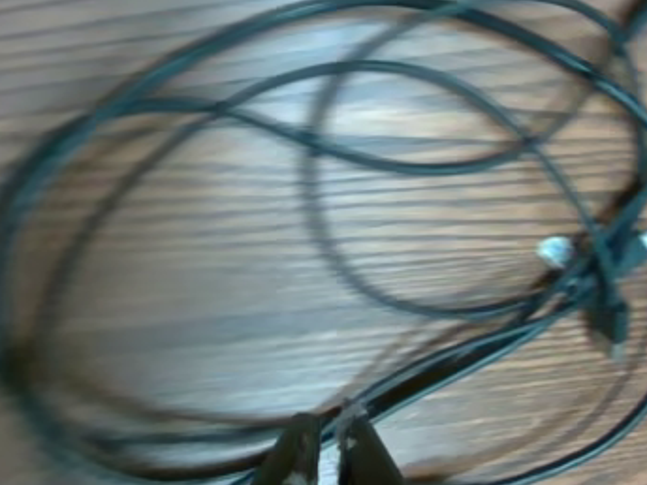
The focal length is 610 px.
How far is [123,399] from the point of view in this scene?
216mm

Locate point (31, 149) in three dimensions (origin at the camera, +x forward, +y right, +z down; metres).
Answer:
(0.194, -0.092, -0.029)

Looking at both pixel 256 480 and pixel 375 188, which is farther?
pixel 375 188

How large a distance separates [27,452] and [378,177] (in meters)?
0.155

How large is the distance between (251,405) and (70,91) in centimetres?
12.4

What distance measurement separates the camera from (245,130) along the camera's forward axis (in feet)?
0.669

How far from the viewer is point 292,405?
0.227 meters

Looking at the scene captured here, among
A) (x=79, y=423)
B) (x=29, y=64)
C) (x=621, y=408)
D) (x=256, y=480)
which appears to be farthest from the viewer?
(x=621, y=408)

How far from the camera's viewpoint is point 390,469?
0.242 feet

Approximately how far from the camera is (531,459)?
252 millimetres

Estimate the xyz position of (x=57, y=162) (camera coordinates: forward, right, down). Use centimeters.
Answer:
(19.5, -8.4, -2.5)

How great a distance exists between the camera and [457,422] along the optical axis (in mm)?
242

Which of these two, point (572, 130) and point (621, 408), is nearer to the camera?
point (572, 130)

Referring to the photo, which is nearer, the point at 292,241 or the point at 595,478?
the point at 292,241

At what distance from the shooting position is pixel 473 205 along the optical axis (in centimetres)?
22.4

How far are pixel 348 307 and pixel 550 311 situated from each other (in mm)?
81

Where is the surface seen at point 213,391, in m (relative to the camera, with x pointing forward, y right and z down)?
(0.221, -0.039, 0.054)

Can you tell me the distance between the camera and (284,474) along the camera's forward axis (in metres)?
0.072

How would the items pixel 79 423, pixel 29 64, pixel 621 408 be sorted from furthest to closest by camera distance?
pixel 621 408 → pixel 79 423 → pixel 29 64

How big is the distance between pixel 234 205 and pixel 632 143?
0.152 m

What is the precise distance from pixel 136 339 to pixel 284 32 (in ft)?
0.378

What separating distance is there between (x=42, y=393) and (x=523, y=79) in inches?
7.91

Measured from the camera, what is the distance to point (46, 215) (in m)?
0.199
